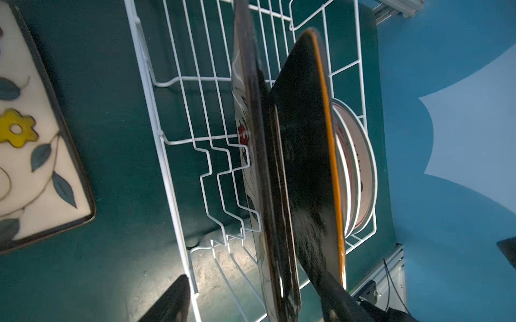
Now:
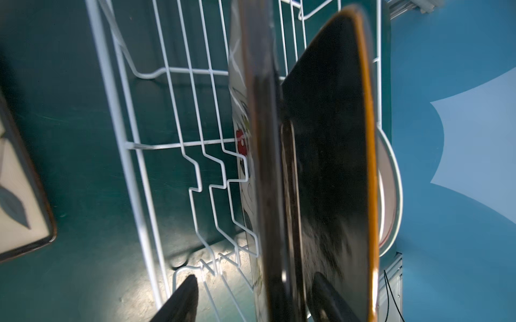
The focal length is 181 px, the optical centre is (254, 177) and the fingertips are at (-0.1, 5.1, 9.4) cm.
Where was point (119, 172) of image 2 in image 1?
[143, 164]
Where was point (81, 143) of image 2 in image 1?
[113, 140]
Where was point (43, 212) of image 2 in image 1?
[86, 195]
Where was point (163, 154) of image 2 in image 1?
[178, 149]
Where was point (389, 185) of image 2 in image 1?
[367, 170]
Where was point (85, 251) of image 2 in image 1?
[115, 230]
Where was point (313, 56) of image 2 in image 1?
[291, 64]
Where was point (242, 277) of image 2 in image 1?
[248, 255]
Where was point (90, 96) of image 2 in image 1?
[121, 102]
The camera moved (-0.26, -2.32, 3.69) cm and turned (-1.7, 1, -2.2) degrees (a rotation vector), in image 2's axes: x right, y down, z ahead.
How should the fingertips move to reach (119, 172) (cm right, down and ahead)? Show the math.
In image 1: (143, 164)
Lens distortion: small
Without the rotation = (143, 164) rotated by (1.7, -1, 2.2) degrees = (139, 154)
Shift in x = 139 - 119 = 20 px
Pixels from centre = 139 - 254 = -115 px
Depth = (focal length × move right - pixels from centre × move ahead) / shift = (181 × (-0.26) - (-115) × 3.69) / 20 = (-47.06 - (-424.35)) / 20 = 377.29 / 20 = 18.9 cm
Right of the camera = (x - centre x) × depth / focal length = (119 - 254) × 18.9 / 181 = -14.1 cm
Down from the camera = (y - centre y) × depth / focal length = (172 - 177) × 18.9 / 181 = -0.5 cm
From the fingertips = (right, down, depth) - fingertips = (-14.1, -0.5, 18.9) - (-0.1, 5.1, 9.4) = (-14.0, -5.6, 9.5) cm
Between the fingers? no
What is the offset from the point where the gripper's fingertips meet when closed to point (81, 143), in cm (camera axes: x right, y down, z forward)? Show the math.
In image 1: (113, 140)
Lens distortion: small
Without the rotation = (113, 140) rotated by (1.7, -1, 2.2) degrees = (109, 128)
Shift in x = 109 - 81 = 28 px
Pixels from centre = 109 - 254 = -145 px
Depth = (focal length × move right - pixels from centre × move ahead) / shift = (181 × (-0.26) - (-145) × 3.69) / 28 = (-47.06 - (-535.05)) / 28 = 487.99 / 28 = 17.4 cm
Right of the camera ≈ -16.7 cm
Down from the camera ≈ -3.1 cm
From the fingertips = (right, down, depth) - fingertips = (-16.7, -3.1, 17.4) - (-0.1, 5.1, 9.4) = (-16.6, -8.2, 8.0) cm
Between the fingers? no
